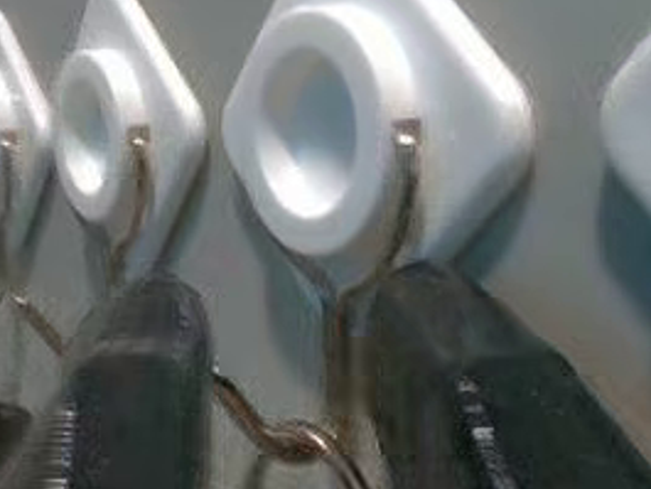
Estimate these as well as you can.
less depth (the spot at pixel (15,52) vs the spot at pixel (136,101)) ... spot at pixel (136,101)
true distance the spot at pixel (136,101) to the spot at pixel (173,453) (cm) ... 9.8
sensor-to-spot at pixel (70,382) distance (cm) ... 7.8
